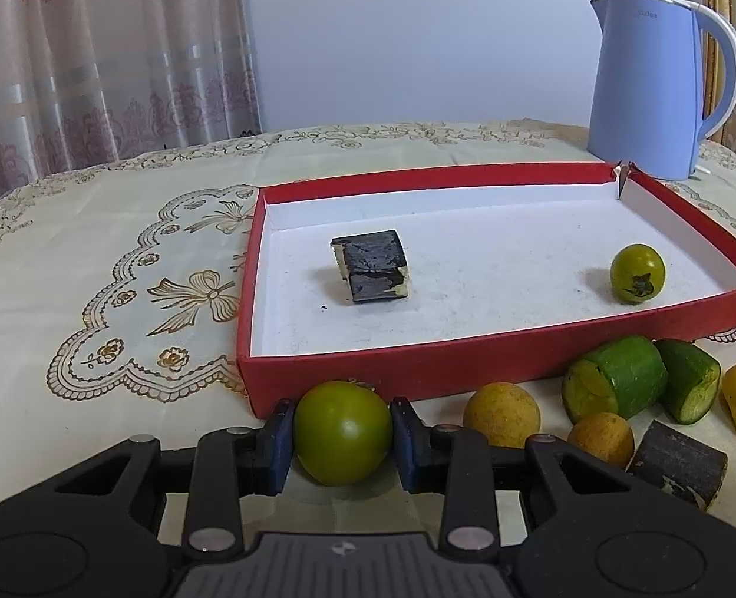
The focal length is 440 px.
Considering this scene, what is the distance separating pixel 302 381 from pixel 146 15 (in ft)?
3.57

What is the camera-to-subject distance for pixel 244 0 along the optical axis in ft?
3.43

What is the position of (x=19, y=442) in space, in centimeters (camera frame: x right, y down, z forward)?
(-16.4, 6.8, 15.2)

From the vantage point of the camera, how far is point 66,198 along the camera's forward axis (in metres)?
0.44

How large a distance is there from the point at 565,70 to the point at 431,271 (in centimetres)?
103.2

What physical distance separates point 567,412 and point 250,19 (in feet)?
4.36

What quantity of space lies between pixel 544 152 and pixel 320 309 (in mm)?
393

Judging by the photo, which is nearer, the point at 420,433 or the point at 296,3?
the point at 420,433

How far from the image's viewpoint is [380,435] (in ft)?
0.43

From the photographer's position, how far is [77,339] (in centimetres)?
21.8

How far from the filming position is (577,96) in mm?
995

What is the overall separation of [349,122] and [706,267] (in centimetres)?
109.7

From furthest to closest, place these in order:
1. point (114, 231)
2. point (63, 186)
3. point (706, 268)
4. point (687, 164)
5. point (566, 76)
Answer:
1. point (566, 76)
2. point (63, 186)
3. point (687, 164)
4. point (114, 231)
5. point (706, 268)

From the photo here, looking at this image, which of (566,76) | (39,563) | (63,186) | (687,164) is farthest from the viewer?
(566,76)

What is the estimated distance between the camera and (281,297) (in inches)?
9.52

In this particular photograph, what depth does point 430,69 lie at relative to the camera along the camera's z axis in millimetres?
1053

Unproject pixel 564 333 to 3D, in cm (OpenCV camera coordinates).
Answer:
(7.8, 1.3, 16.2)

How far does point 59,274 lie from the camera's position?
28.5cm

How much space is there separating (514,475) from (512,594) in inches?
1.73

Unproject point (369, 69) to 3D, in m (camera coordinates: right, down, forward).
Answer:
(0.010, -0.626, 1.092)

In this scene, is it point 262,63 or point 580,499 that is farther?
point 262,63

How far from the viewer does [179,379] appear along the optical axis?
0.19m

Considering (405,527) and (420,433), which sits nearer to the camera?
(420,433)
